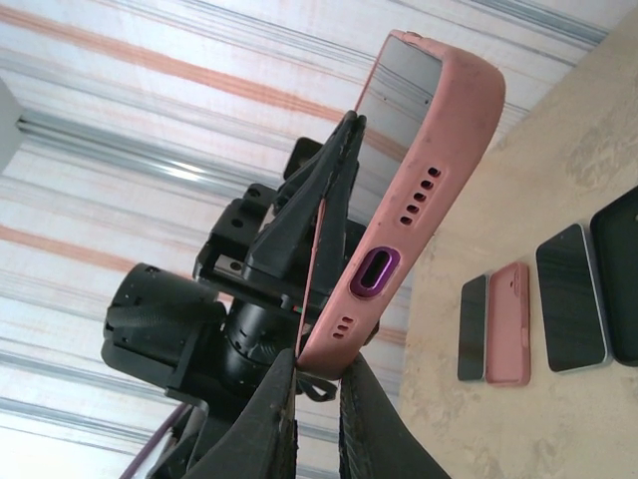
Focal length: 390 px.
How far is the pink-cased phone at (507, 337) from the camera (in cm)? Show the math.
Actual size ≈ 15.1 cm
Opposite edges: (507, 265), (507, 385)
Size in pixels = 385 − 265 = 120 px
Distance from the camera = focal length × actual size ÷ size in pixels = 390 × 15.1 ÷ 120 = 49.1 cm
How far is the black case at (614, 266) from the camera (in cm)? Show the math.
Actual size ≈ 14.5 cm
Opposite edges: (614, 201), (614, 356)
Size in pixels = 356 − 201 = 155 px
Distance from the camera = focal length × actual size ÷ size in pixels = 390 × 14.5 ÷ 155 = 36.5 cm
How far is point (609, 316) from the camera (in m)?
0.35
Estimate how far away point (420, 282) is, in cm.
82.2
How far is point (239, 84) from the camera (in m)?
0.67
